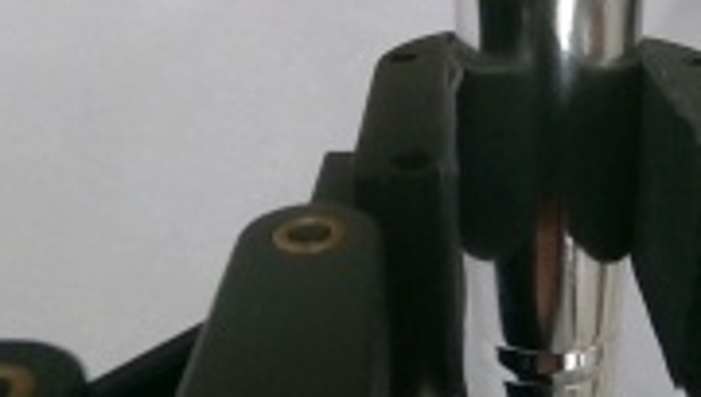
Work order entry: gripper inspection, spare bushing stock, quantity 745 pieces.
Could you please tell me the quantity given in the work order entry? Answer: 745 pieces
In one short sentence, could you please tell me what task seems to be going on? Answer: A gripper seems to be grasping or handling a shiny, cylindrical object.
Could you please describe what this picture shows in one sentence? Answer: A close-up shows dark gripper parts, one with a brass-coloured ring set into it, around a shiny, silvery cylindrical object against a plain pale background.
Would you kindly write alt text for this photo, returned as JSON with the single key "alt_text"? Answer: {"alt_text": "Close-up of dark gripper parts beside a shiny metallic cylinder, with a plain light grey background."}
please estimate depth for the point @ (551, 48)
Measure in millimeters. Answer: 89
